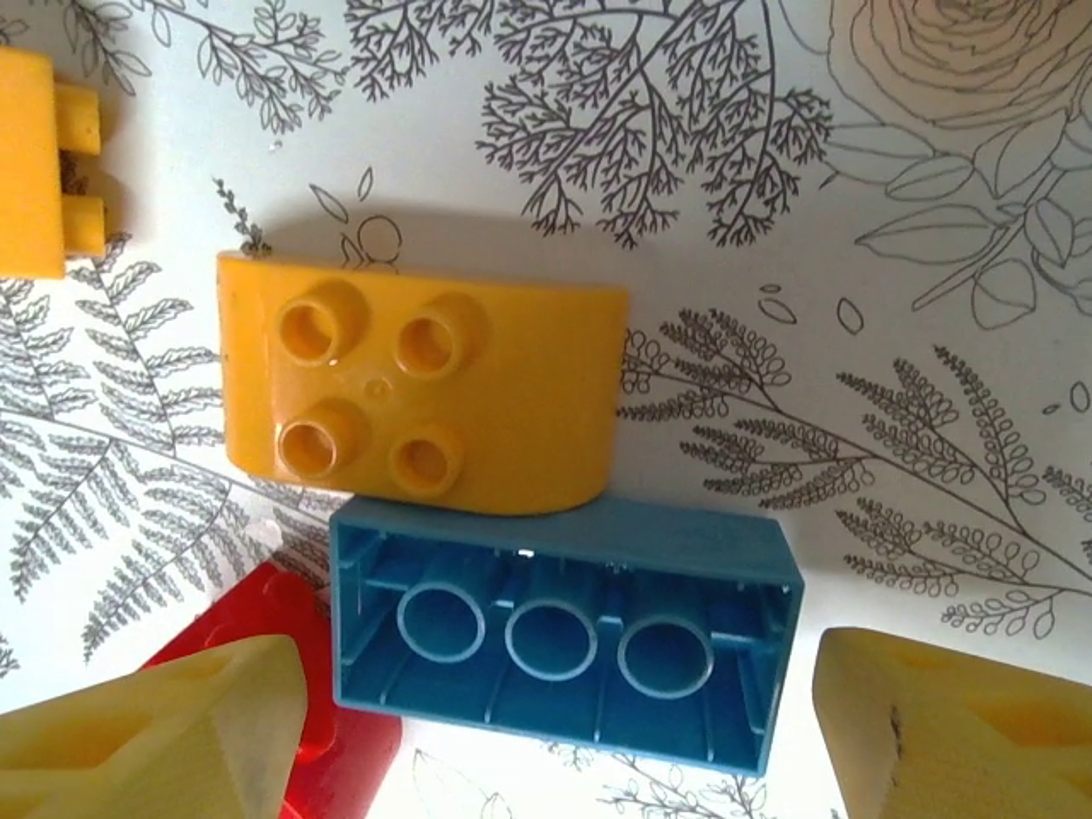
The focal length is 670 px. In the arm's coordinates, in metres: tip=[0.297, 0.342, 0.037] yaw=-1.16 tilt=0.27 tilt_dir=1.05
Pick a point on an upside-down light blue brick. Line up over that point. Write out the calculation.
Upside-down light blue brick: at (563, 640)
Spot straight below the gripper: (560, 660)
Gap right in the image ≈ 0.001 m
Gap up in the image ≈ 0.002 m
Image right, in the arm's axes = (cos(yaw), sin(yaw)) = (cos(-1.16), sin(-1.16)) = (0.399, -0.917)
Image up, in the arm's axes = (-sin(yaw), cos(yaw)) = (0.917, 0.399)
Move = gap right * image right + gap up * image up = 0.001 * (0.399, -0.917) + 0.002 * (0.917, 0.399) = (0.002, 0.000) m
Target = tip + move = (0.297, 0.342) + (0.002, 0.000) = (0.299, 0.342) m
Length of the move = sqrt(0.002^2 + 0.000^2) = 0.002 m
Lined up already (within 0.02 m)? 0.002 < 0.02, so yes
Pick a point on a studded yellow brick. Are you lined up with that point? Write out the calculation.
Studded yellow brick: at (418, 401)
Spot straight below the gripper: (560, 660)
Gap right in the image ≈ -0.019 m
Gap up in the image ≈ 0.038 m
Image right, in the arm's axes = (cos(yaw), sin(yaw)) = (cos(-1.16), sin(-1.16)) = (0.399, -0.917)
Image up, in the arm's axes = (-sin(yaw), cos(yaw)) = (0.917, 0.399)
Move = gap right * image right + gap up * image up = -0.019 * (0.399, -0.917) + 0.038 * (0.917, 0.399) = (0.027, 0.033) m
Target = tip + move = (0.297, 0.342) + (0.027, 0.033) = (0.324, 0.375) m
Length of the move = sqrt(0.027^2 + 0.033^2) = 0.043 m
Lined up (within 0.02 m)? 0.043 >= 0.02, so no
